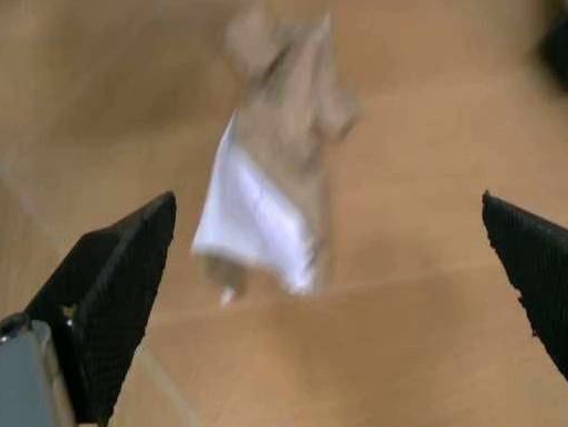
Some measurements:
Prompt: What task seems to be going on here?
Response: The gripper seems to be moving in to pick up a crumpled item from the floor.

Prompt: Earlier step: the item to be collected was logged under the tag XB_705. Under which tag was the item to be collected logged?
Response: The item was logged under the tag XB_705.

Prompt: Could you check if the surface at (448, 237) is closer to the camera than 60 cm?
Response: Yes

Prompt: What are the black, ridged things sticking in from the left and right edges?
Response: gripper fingers

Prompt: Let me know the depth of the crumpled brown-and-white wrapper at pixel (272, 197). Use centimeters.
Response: 26.2 cm

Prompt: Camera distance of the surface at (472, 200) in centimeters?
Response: 30.3 cm

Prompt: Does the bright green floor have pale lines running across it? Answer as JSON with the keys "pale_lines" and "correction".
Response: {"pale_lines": true, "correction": "The floor is tan or light brown, not bright green."}

